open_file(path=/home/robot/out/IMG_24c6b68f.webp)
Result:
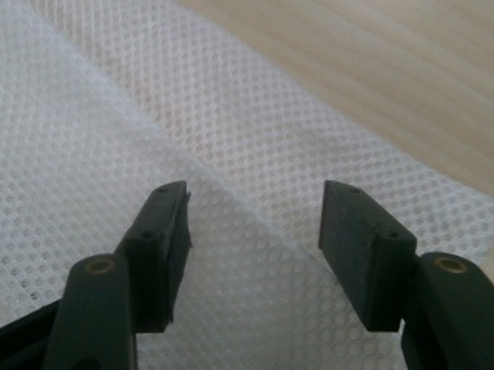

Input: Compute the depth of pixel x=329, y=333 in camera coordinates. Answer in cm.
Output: 10.4 centimeters
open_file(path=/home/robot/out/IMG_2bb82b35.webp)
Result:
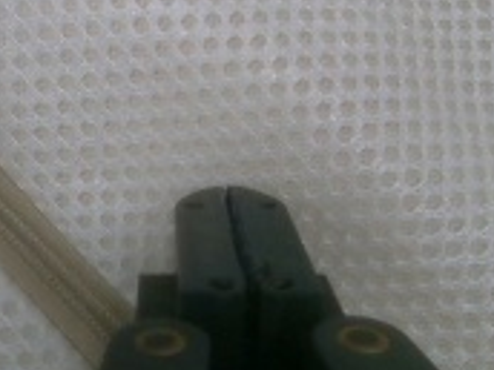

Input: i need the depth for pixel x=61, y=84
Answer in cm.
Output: 9.5 centimeters
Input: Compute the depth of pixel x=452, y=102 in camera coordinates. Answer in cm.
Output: 10.3 centimeters
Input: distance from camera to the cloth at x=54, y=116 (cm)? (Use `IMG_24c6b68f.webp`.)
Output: 14.0 centimeters
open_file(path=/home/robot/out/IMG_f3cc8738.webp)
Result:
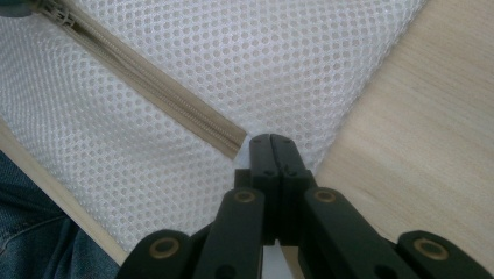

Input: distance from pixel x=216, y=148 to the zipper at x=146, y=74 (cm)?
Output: 5.9 centimeters
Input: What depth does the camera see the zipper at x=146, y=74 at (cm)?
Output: 12.7 centimeters
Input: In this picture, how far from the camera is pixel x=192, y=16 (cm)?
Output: 12.6 centimeters
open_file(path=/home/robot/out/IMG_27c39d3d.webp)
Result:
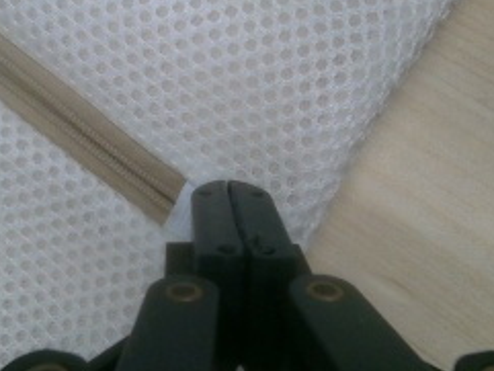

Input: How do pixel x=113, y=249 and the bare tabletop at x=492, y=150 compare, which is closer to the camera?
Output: pixel x=113, y=249
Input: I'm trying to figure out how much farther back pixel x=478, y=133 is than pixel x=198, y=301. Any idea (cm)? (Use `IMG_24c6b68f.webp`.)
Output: 4.6 centimeters
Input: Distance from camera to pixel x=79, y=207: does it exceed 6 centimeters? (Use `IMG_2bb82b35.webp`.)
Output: yes
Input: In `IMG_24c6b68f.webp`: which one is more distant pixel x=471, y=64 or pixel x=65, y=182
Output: pixel x=471, y=64
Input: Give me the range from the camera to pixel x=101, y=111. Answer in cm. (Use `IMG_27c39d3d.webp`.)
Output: 11.3 centimeters
